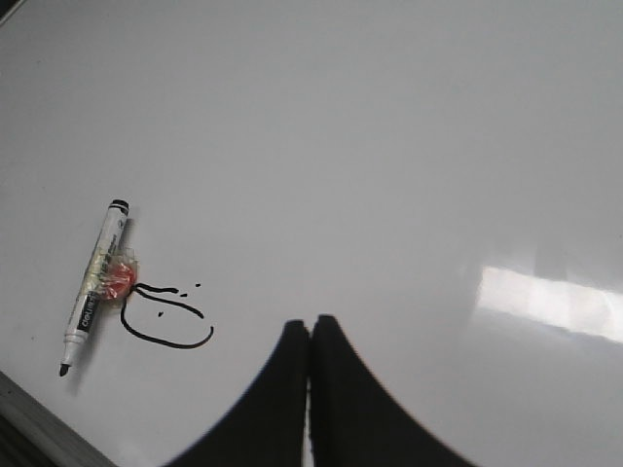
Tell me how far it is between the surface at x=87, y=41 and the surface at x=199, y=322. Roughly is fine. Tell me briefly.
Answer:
Somewhere around 42 cm.
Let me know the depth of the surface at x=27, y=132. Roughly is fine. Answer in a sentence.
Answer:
It's roughly 51 cm from the lens.
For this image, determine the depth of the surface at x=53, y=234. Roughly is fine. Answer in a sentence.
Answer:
The surface at x=53, y=234 sits about 42 cm away.
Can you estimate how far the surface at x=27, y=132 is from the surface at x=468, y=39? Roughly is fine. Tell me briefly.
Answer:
Somewhere around 45 cm.
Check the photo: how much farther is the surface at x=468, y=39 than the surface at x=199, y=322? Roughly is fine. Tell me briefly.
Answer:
Just about 5 cm.
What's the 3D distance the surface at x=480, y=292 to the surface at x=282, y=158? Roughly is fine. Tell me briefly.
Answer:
18 cm
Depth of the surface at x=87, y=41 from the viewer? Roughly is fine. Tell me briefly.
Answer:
Around 57 cm.
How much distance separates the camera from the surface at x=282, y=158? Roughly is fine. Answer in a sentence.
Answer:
The surface at x=282, y=158 sits about 38 cm away.
